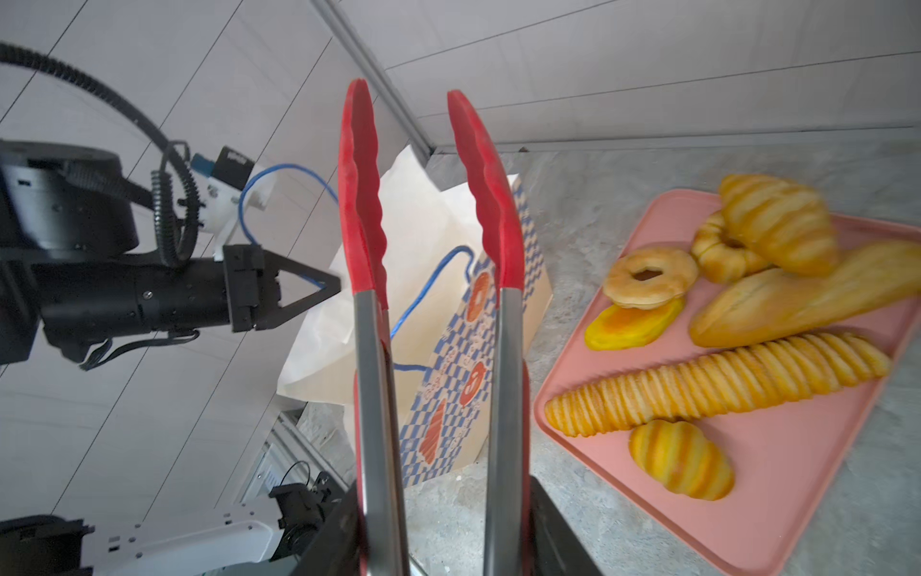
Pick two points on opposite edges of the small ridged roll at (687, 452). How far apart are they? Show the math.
Physical size ≈ 6.4 cm
Edge pixels: (663, 485), (703, 433)
Apparent size = √((703 - 663)² + (485 - 433)²) = 66 px
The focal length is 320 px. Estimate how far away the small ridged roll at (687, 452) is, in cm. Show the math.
Depth = focal length · physical size / apparent size = 320 · 6.4 / 66 = 31.0 cm
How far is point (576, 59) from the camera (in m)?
0.494
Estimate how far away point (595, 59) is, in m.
0.480
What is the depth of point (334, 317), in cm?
34.7
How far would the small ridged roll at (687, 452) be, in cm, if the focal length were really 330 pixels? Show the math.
Depth = focal length · physical size / apparent size = 330 · 6.4 / 66 = 32.0 cm
